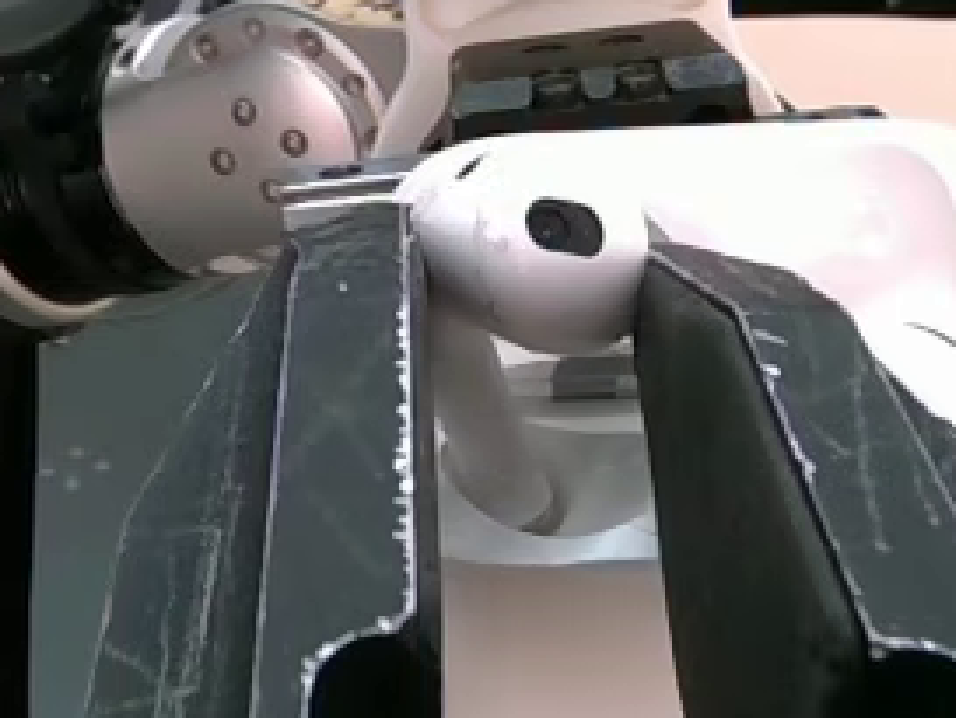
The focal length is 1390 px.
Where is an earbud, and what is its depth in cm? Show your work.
Pixel: (537, 253)
Edge pixels: (503, 336), (540, 176)
Apparent size = sqrt((540 - 503)^2 + (336 - 176)^2) = 164 px
True size: about 1.2 cm
Distance from the camera = focal length * true size / apparent size = 1390 * 1.2 / 164 = 10.2 cm
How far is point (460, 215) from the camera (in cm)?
9.8
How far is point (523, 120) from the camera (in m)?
0.164
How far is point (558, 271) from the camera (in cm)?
9.5
